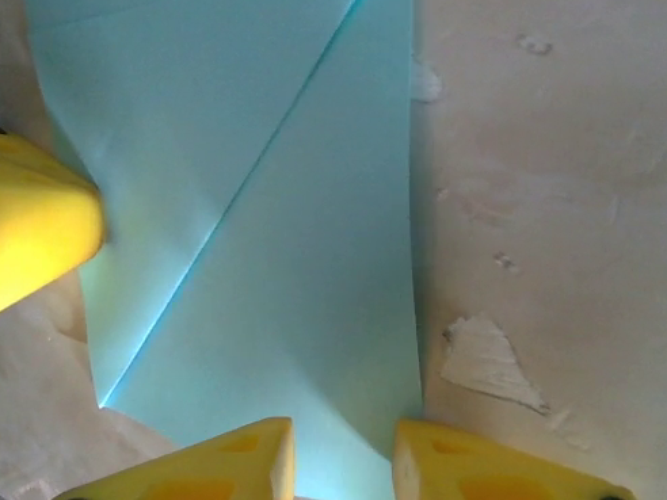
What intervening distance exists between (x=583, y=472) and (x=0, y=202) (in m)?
0.113

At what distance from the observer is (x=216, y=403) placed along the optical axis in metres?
0.120

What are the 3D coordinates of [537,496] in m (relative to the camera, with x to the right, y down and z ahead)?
(0.026, 0.032, 0.068)

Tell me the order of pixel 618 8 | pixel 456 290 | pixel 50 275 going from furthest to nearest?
pixel 50 275, pixel 456 290, pixel 618 8

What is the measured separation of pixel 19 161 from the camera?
4.74 inches

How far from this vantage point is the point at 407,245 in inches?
3.24

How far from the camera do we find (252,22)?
3.47 inches

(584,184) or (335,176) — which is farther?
(335,176)

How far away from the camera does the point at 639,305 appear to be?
0.066 metres

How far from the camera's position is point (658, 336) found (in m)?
0.065

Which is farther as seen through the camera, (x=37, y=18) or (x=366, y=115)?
(x=37, y=18)

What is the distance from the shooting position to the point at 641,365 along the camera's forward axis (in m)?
0.067

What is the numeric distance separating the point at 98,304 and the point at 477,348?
0.328 ft

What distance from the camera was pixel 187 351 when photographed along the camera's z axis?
12.1 centimetres

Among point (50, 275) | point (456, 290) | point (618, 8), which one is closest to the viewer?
point (618, 8)

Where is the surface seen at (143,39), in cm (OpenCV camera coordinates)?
(-3.7, -4.1, 10.4)

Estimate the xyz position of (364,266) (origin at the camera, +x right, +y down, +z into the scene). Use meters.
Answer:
(0.005, 0.003, 0.088)

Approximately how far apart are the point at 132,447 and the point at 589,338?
125 mm

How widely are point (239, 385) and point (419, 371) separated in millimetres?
45

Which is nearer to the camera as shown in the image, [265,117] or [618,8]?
[618,8]

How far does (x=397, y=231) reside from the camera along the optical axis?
0.083 metres

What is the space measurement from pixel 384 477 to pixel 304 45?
76 millimetres
